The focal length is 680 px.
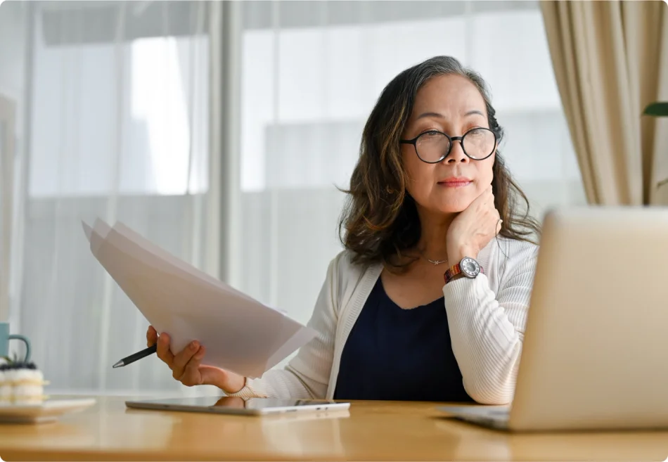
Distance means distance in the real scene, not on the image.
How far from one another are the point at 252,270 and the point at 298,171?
1.69ft

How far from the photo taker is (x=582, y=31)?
2.81 m

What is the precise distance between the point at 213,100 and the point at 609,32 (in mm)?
1803

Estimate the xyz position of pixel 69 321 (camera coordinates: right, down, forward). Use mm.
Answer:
(-1304, 448, 3355)

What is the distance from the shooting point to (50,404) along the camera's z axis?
2.49 feet

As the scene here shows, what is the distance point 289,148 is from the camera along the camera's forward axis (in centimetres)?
321

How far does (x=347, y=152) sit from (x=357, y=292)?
5.33ft

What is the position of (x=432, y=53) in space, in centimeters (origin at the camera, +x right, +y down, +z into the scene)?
(45, -82, 313)

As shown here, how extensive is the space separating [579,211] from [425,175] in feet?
3.31

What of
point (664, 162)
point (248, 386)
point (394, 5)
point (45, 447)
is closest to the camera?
point (45, 447)

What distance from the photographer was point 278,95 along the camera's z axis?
3240 mm

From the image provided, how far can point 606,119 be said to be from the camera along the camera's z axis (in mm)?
2799

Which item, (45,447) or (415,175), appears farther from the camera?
(415,175)

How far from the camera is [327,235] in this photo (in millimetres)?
3162

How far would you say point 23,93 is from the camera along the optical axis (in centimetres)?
345

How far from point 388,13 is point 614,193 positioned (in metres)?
1.30

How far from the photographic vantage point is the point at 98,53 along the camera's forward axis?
3.42m

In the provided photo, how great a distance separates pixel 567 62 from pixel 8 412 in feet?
8.65

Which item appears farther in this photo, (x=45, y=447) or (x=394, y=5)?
(x=394, y=5)

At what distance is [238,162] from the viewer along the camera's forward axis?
3.28 metres

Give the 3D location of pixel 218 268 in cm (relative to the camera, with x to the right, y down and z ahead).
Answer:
(-56, 18, 326)

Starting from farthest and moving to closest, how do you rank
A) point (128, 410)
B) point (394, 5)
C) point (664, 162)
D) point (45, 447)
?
point (394, 5), point (664, 162), point (128, 410), point (45, 447)

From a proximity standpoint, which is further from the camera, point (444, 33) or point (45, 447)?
point (444, 33)
